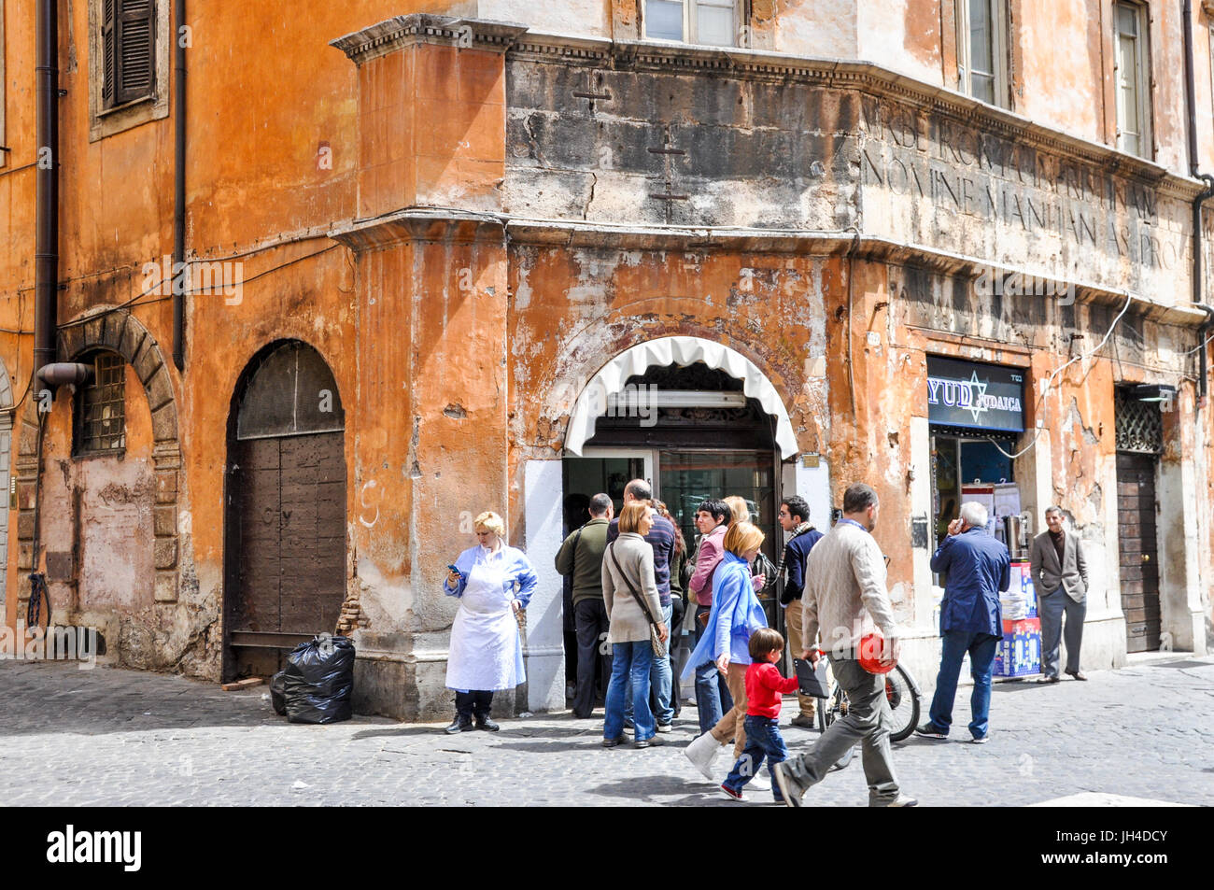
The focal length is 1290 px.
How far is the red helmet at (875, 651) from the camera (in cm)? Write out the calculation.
Edges: (876, 633), (876, 674)
Actual size ~ 21.0 cm
Size in the image = 674 - 633 = 41 px
Distance from the camera = focal length * actual size / size in the image = 1290 * 21.0 / 41 = 660.7 cm
